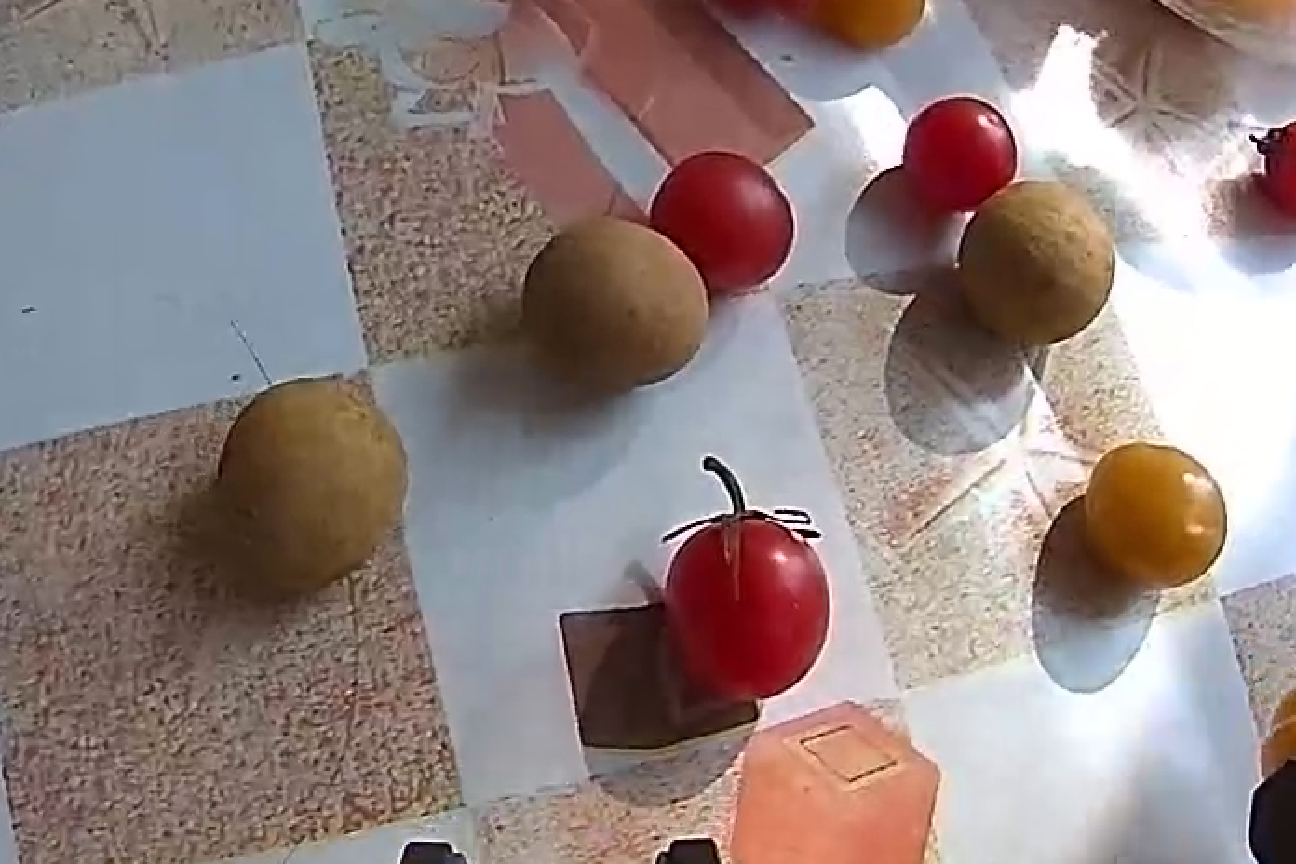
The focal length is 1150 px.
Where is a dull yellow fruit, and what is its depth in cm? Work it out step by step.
Location: (308, 496)
Endpoints: (220, 525), (399, 436)
Size in pixels = √((399 - 220)² + (525 - 436)²) = 200 px
Real size ≈ 2.6 cm
Depth = focal length · real size / size in pixels = 1150 · 2.6 / 200 = 14.9 cm
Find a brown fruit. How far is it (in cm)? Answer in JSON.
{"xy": [1032, 261], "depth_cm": 15.9}
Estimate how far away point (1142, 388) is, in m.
0.179
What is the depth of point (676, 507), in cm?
16.6
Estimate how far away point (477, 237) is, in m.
0.174
